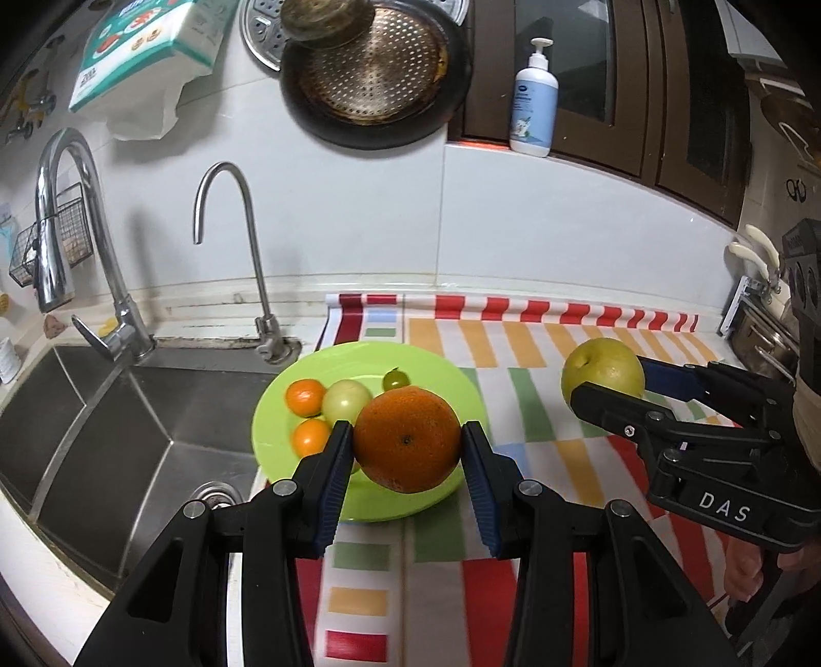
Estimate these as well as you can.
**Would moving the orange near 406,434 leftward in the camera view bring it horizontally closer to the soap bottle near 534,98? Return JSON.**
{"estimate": "no"}

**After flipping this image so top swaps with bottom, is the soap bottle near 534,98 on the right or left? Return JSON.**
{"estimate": "right"}

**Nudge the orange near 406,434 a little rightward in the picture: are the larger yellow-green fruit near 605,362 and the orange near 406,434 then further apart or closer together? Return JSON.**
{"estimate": "closer together"}

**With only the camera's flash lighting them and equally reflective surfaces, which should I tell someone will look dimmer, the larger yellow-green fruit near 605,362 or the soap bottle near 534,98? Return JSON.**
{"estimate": "the soap bottle"}

